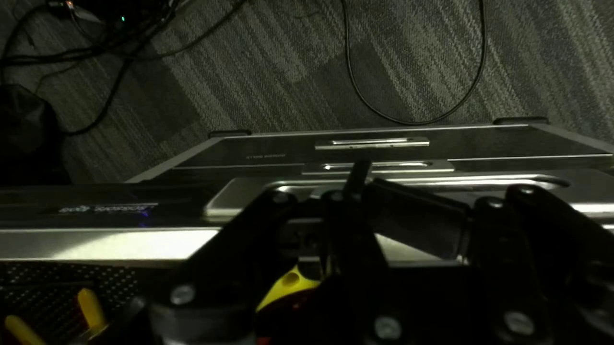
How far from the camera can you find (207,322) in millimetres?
74
